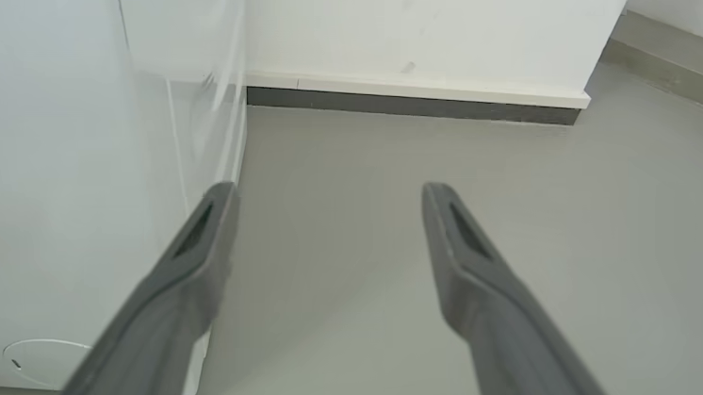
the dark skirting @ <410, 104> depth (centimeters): 95.3
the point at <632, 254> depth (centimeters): 75.1
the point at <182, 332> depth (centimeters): 7.8
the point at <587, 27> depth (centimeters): 85.7
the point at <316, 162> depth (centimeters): 83.6
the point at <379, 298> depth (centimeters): 64.3
